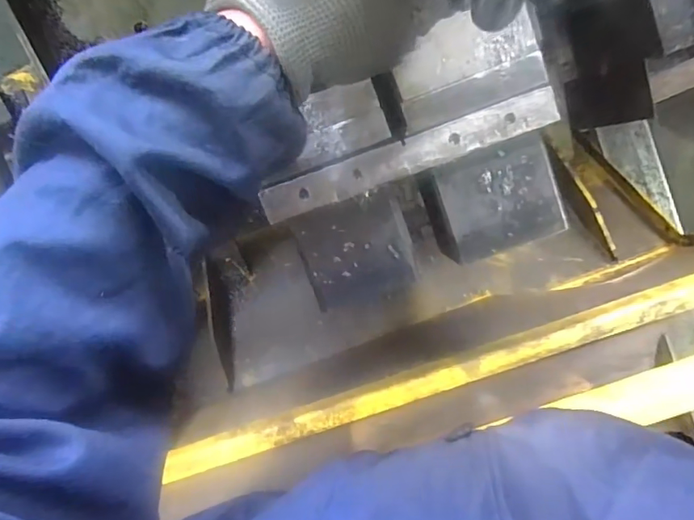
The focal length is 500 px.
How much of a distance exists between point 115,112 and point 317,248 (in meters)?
0.237

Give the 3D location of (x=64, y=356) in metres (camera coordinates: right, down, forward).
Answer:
(-0.118, 0.040, 0.204)

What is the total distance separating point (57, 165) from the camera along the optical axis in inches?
8.12

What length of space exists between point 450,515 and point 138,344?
0.163 meters

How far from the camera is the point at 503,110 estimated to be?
0.386 m

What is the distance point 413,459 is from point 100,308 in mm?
185

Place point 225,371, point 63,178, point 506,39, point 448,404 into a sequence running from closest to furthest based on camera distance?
point 63,178 < point 506,39 < point 448,404 < point 225,371

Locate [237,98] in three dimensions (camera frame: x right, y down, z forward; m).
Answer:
(-0.045, -0.066, 0.203)

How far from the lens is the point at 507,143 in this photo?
399 mm

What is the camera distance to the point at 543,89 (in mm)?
381

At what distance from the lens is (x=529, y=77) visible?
0.382 meters

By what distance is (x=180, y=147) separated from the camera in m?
0.205

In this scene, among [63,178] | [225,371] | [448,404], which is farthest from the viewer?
[225,371]

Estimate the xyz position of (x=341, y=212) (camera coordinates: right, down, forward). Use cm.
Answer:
(-0.5, -3.9, 41.3)

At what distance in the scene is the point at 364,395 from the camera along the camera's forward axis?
50.0 centimetres

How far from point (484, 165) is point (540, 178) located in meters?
0.046

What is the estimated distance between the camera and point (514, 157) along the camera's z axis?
0.403 meters

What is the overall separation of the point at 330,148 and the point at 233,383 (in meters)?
0.455

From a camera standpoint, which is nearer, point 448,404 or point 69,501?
point 69,501

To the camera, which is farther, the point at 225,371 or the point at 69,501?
the point at 225,371

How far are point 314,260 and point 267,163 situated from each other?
0.645ft

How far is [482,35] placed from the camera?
379mm

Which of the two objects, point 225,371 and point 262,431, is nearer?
point 262,431
